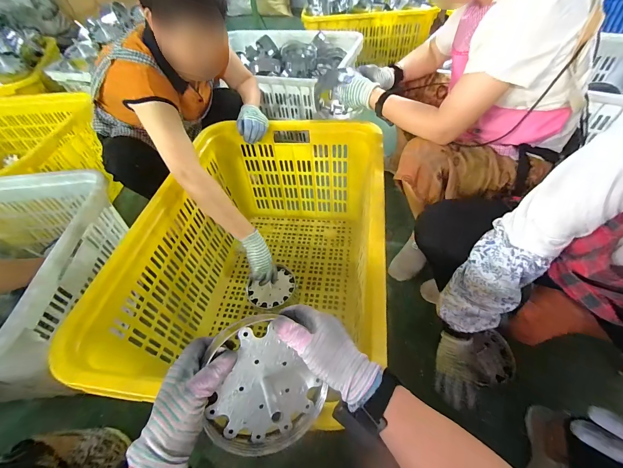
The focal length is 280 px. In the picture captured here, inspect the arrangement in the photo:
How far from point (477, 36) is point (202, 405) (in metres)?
0.800

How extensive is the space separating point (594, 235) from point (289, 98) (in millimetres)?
1133

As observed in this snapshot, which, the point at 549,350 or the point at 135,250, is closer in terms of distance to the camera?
the point at 135,250

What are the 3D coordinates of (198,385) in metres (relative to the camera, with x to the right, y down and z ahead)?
(-0.119, 0.160, 0.298)

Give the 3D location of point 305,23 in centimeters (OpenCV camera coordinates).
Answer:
(-3.4, -131.0, 176.4)

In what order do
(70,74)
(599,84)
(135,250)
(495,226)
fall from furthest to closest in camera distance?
1. (70,74)
2. (599,84)
3. (135,250)
4. (495,226)

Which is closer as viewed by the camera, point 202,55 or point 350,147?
point 202,55

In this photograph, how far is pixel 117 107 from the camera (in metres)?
0.873

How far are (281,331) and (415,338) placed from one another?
675 mm

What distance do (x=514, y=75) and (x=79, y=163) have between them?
1610mm

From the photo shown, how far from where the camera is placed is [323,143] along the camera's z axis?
37.72 inches

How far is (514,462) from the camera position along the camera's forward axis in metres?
0.666

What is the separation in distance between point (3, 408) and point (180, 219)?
0.726 meters

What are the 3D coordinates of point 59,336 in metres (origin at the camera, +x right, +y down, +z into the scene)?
(-0.460, 0.188, 0.517)

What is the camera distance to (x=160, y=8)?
24.56 inches

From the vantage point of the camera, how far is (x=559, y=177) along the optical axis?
42.6 centimetres

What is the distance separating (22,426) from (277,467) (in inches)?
29.64

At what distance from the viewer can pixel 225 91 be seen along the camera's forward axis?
1.077m

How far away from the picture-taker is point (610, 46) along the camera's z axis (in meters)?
1.229

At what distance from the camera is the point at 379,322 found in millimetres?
472

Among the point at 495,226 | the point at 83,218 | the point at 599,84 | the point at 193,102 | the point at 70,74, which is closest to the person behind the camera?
the point at 495,226

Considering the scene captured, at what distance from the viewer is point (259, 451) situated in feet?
1.183

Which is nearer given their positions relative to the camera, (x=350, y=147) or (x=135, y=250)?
(x=135, y=250)
